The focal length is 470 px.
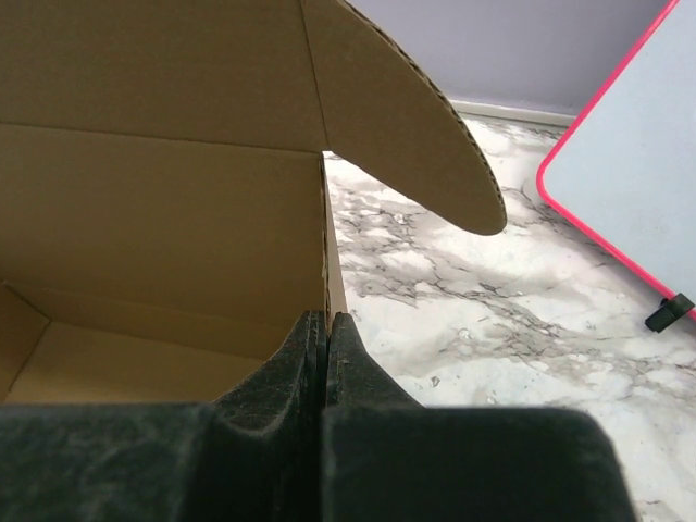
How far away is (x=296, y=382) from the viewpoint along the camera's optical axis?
0.292ft

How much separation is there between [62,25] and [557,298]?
1.195 ft

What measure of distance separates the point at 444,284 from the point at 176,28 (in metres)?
0.313

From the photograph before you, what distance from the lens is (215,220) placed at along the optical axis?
180 millimetres

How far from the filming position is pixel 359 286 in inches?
15.30

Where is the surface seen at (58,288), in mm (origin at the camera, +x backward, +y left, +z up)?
(-283, 175, -17)

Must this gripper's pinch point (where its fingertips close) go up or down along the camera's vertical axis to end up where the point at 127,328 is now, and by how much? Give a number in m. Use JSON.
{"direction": "down", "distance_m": 0.028}

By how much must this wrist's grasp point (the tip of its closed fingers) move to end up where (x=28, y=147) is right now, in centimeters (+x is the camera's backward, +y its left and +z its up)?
(-0.8, 10.2, 5.8)

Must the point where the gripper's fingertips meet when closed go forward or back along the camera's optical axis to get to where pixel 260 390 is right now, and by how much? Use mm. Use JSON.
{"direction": "back", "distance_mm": 64}

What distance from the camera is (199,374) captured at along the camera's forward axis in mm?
329

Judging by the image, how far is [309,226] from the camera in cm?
17.1

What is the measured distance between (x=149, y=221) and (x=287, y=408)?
0.140m

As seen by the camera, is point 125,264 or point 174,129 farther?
point 125,264

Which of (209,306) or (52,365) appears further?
(52,365)

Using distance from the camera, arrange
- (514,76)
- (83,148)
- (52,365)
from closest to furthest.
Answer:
(83,148) → (52,365) → (514,76)

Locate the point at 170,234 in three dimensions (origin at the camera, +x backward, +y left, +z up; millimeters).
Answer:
(-196, 74, 11)

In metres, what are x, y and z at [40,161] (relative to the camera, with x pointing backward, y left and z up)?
(-0.164, 0.108, 0.035)

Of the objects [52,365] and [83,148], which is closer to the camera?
[83,148]

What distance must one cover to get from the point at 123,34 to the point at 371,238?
316mm

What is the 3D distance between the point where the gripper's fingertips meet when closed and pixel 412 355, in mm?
218

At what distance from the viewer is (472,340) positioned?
358 mm

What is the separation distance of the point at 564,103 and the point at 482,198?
17.18 inches

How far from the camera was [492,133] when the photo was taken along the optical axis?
48.1cm

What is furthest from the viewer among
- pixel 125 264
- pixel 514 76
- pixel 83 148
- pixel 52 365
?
pixel 514 76

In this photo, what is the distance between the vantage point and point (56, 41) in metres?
0.113

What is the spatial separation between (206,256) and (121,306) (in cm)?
11.8

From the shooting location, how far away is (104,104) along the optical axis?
0.131 m
